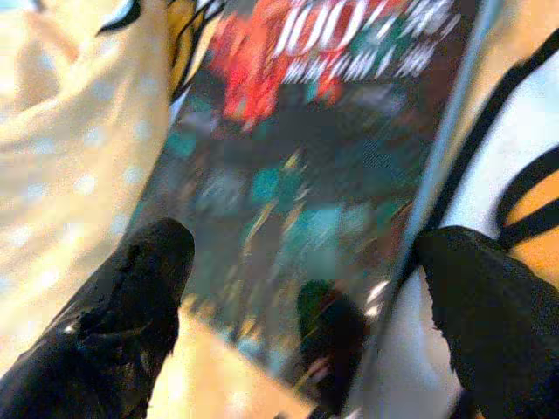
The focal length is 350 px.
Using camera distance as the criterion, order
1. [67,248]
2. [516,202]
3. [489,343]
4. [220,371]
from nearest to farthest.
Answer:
[489,343], [516,202], [220,371], [67,248]

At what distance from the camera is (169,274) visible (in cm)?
8.1

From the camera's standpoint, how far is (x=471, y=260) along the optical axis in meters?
0.079

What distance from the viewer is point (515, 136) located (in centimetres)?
10.2

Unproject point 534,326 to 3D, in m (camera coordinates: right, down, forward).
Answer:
(0.043, 0.020, 0.059)

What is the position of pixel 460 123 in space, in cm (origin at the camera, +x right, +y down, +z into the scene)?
(5.8, -2.7, 11.2)

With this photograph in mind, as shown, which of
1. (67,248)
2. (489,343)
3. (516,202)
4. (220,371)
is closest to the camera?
(489,343)

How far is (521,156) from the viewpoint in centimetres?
10.0

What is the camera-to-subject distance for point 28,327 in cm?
17.3

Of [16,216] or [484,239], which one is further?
[16,216]

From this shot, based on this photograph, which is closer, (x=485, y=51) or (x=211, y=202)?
(x=485, y=51)

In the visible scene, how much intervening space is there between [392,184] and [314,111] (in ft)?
0.152

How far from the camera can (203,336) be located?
141mm

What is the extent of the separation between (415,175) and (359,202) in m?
0.019

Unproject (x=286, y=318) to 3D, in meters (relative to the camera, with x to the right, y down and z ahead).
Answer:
(0.003, 0.038, 0.121)

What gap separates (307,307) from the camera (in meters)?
0.118

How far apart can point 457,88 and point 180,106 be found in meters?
0.140

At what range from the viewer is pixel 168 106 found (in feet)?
0.703

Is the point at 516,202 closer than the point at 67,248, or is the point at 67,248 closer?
the point at 516,202

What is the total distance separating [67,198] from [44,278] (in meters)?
0.043

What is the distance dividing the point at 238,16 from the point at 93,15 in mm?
99

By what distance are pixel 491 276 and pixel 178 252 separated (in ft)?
0.233

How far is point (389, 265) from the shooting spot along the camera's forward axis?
0.349ft
